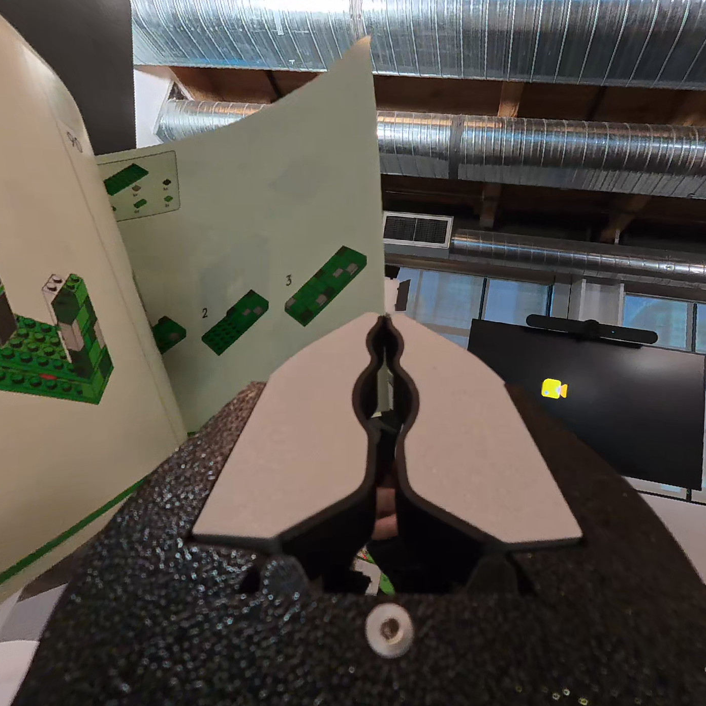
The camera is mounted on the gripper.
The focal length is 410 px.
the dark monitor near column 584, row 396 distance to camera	2.84 m
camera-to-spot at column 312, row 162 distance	0.17 m
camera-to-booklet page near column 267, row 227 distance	0.19 m
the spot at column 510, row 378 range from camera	2.96 m
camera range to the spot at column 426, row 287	4.67 m
